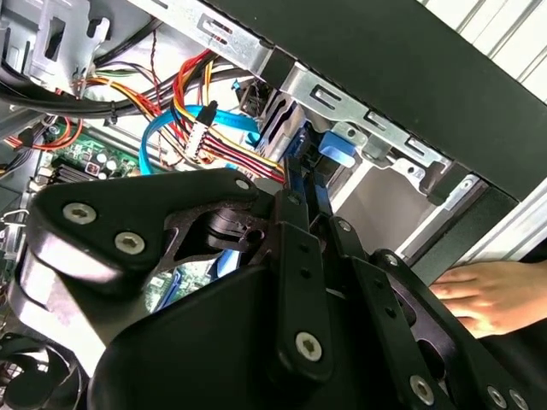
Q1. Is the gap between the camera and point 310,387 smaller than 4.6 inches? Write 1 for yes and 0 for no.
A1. 1

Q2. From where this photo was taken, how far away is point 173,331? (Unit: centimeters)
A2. 6.4 centimeters

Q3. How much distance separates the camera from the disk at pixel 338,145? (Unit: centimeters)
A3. 14.8 centimeters

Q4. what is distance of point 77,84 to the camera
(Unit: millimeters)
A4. 226 millimeters

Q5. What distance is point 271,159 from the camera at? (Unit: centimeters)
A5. 16.5 centimeters

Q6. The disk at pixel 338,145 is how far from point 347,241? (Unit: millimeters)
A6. 48 millimeters

